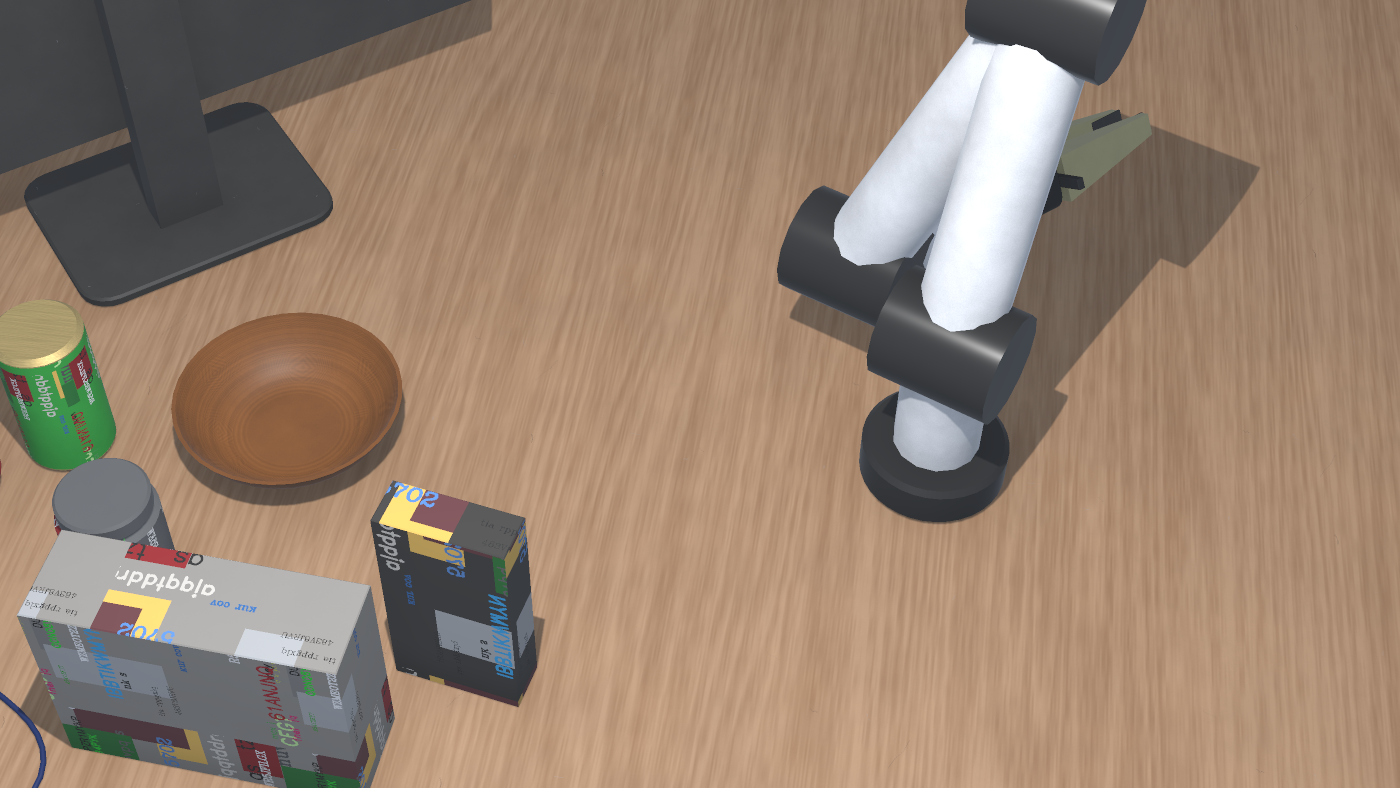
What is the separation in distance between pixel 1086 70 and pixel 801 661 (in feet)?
1.46

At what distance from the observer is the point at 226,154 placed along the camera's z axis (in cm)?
170.0

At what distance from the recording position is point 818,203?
1.49 metres

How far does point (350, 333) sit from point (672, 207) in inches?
12.11

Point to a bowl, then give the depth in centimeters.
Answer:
(287, 400), 152.7 centimeters

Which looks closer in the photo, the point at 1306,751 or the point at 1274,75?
the point at 1306,751

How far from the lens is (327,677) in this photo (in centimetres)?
119.3

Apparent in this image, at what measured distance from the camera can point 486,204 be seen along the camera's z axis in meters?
1.68

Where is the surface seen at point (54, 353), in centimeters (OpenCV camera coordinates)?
(-45.2, -2.8, 139.7)

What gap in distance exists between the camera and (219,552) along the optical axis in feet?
4.71

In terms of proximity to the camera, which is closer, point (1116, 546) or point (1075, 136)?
point (1116, 546)

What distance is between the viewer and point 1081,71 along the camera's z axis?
124.4cm

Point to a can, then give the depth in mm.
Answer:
(54, 384), 1411 mm

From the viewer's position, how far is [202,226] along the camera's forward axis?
164.2 centimetres

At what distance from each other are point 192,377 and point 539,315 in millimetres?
275

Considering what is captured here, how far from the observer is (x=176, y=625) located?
1.21 m

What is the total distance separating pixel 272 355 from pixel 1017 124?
0.61m

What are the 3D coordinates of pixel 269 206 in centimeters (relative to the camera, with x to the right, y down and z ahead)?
(-35.8, -15.6, 165.9)

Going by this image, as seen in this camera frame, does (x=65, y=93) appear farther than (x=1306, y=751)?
Yes
